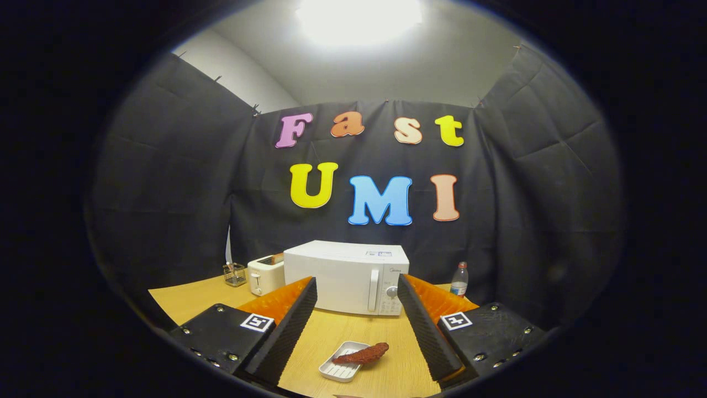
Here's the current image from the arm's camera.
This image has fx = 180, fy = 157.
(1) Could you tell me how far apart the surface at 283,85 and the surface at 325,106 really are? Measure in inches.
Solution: 71.0 in
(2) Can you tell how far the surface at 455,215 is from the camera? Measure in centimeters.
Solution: 89.0 cm
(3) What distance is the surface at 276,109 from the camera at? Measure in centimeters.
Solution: 200.2 cm
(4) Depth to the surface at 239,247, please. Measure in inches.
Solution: 39.7 in
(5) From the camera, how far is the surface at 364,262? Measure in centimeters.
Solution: 48.5 cm
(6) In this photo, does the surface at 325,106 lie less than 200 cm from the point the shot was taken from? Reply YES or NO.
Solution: YES
